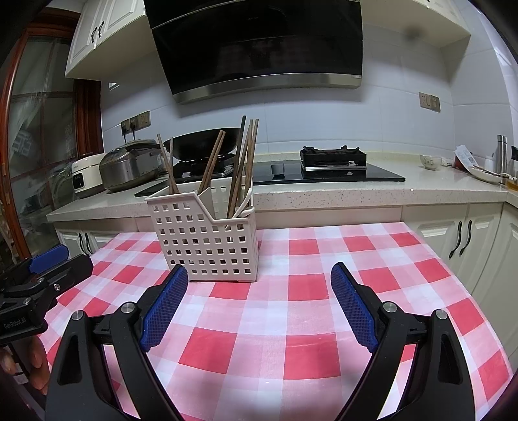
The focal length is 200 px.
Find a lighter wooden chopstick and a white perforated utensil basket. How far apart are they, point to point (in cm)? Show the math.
Lighter wooden chopstick: at (232, 183), depth ~ 28.7 cm
White perforated utensil basket: at (216, 247), depth ~ 27.2 cm
Gap in the image plane ~ 9.4 cm
Depth gap = 28.7 - 27.2 = 1.5 cm
Total distance = sqrt(gap in the image plane**2 + depth gap**2) = sqrt(9.4**2 + 1.5**2) = 9.5 cm
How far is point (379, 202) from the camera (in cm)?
38.3
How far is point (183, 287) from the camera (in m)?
0.104
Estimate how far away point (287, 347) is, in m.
0.180
